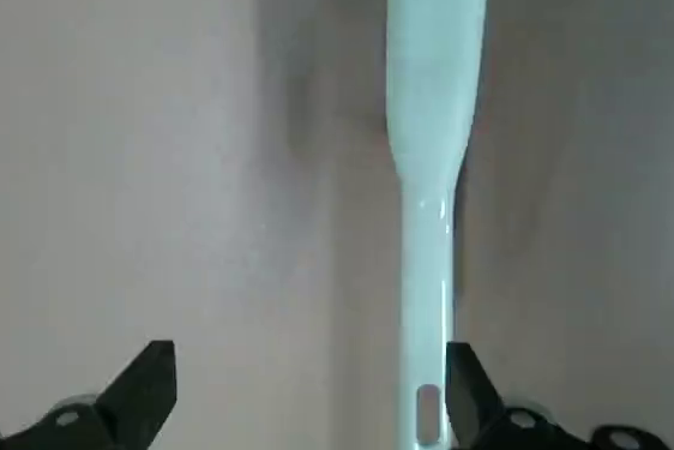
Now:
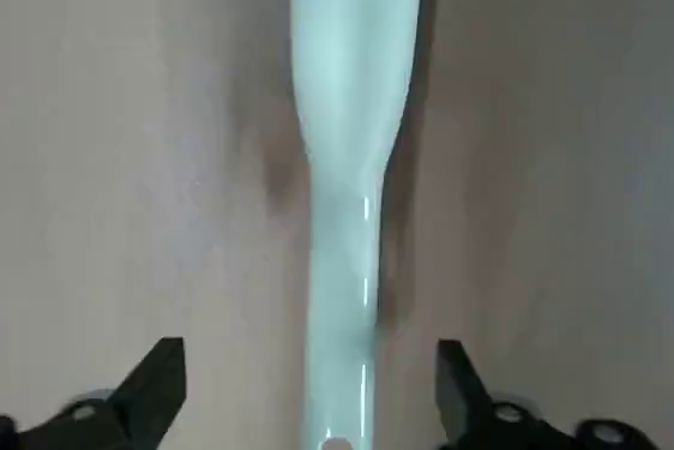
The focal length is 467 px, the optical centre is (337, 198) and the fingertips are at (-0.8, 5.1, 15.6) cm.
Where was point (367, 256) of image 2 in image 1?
[444, 246]
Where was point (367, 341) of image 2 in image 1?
[446, 312]
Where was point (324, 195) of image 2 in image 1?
[412, 201]
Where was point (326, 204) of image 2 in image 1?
[414, 208]
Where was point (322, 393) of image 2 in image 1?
[415, 348]
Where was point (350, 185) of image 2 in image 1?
[432, 191]
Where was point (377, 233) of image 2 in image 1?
[451, 227]
